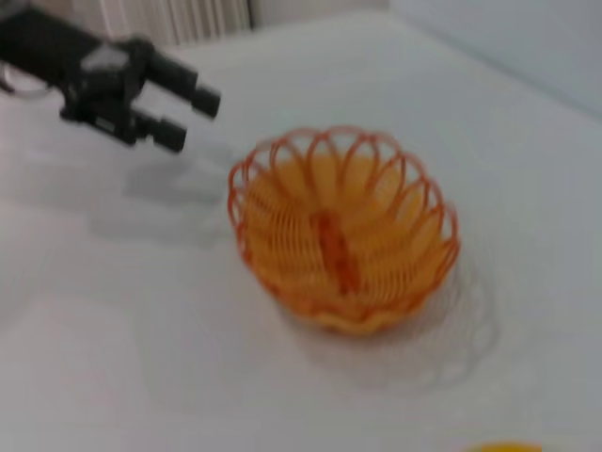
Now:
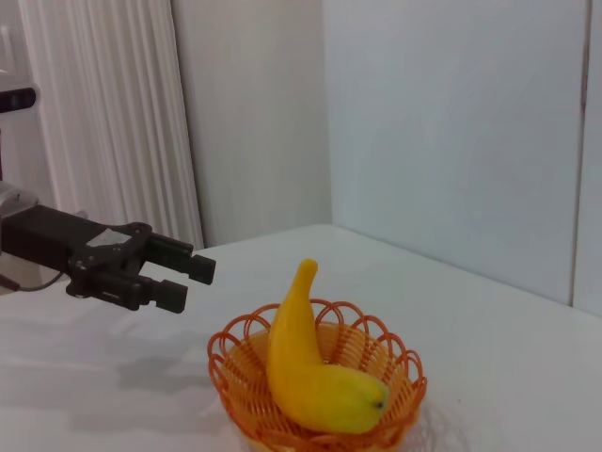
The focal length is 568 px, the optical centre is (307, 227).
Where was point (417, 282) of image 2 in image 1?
[470, 100]
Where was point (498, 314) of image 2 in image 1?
[554, 149]
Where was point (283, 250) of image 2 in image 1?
[325, 43]
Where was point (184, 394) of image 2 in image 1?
[207, 215]
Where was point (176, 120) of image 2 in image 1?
out of view
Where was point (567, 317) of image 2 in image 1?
out of view
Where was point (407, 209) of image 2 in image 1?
[475, 5]
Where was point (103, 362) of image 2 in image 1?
[128, 168]
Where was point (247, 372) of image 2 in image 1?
[271, 203]
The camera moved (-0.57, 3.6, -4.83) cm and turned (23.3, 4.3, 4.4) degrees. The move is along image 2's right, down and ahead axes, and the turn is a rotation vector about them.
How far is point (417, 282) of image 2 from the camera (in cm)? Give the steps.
In image 1: (470, 100)
Lens distortion: small
Corrected for the turn = (470, 100) rotated by (-23.3, -4.3, -4.4) degrees = (422, 324)
Shift in y = 324 - 282 = 42 px
Pixels from centre = 324 - 227 = 97 px
Depth = (focal length · move down - pixels from centre · move ahead) / shift = (568 · 3.6 - 97 · (-4.83)) / 42 = (2044.8 - (-468.51)) / 42 = 2513.31 / 42 = 59.8 cm
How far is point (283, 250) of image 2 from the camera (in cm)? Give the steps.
In image 1: (325, 43)
Lens distortion: small
Corrected for the turn = (325, 43) rotated by (-23.3, -4.3, -4.4) degrees = (277, 281)
Shift in y = 281 - 250 = 31 px
Pixels from centre = 281 - 227 = 54 px
Depth = (focal length · move down - pixels from centre · move ahead) / shift = (568 · 3.6 - 54 · (-4.83)) / 31 = (2044.8 - (-260.82)) / 31 = 2305.62 / 31 = 74.4 cm
